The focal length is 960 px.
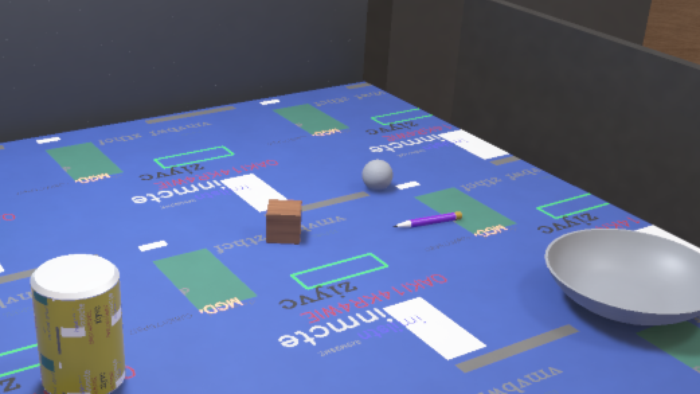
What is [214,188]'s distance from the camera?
48.42 inches

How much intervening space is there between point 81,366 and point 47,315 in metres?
0.054

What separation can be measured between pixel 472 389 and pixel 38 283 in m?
0.392

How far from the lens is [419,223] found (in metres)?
1.158

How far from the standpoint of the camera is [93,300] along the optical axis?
2.546 feet

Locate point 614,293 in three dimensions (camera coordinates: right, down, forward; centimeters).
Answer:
(28.1, 10.3, 103.5)

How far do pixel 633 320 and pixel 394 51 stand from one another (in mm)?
1394

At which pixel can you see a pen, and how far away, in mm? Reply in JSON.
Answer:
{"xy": [430, 219], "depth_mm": 1164}

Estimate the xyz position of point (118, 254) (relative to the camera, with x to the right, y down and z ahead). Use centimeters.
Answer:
(-25.7, 6.4, 105.8)

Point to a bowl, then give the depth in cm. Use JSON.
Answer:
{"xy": [634, 276], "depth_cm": 107.0}

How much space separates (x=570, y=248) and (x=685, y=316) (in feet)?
0.541

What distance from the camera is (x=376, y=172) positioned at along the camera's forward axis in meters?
1.228

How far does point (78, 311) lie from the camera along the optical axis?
0.774 meters

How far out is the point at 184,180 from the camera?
1.248 m

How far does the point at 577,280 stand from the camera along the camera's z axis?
41.34 inches

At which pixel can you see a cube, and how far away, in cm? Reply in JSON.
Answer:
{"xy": [284, 221], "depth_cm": 109.0}

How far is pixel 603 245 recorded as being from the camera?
3.573 feet
